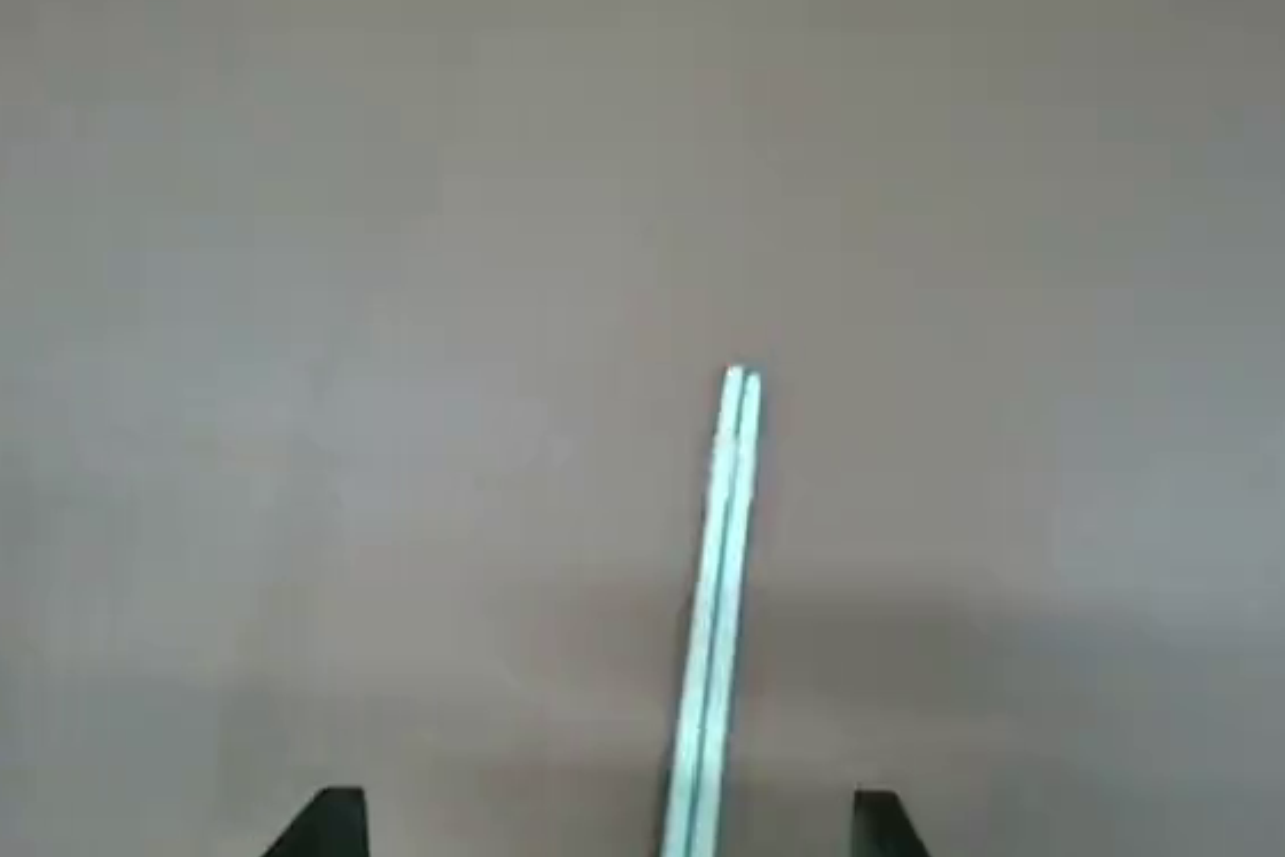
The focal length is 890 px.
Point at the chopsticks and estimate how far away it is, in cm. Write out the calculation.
Location: (704, 695)
Opposite edges: (675, 710), (730, 717)
Size in the image = sqrt((730 - 675)^2 + (717 - 710)^2) = 55 px
True size ≈ 1.6 cm
Depth = focal length * true size / size in the image = 890 * 1.6 / 55 = 25.9 cm
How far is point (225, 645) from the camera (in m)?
0.252
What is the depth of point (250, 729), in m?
0.252
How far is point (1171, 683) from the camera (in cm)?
26.1
